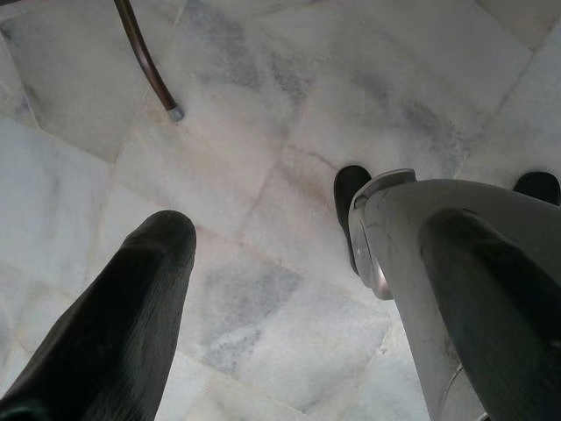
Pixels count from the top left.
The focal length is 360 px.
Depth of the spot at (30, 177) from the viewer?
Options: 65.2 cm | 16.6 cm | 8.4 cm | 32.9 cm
65.2 cm
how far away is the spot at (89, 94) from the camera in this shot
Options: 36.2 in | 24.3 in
24.3 in
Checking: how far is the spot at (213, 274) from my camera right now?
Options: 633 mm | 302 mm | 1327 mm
633 mm
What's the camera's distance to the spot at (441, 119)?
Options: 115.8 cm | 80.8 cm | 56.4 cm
56.4 cm
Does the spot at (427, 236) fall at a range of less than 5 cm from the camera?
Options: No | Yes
No
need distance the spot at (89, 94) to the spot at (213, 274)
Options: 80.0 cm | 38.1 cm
38.1 cm
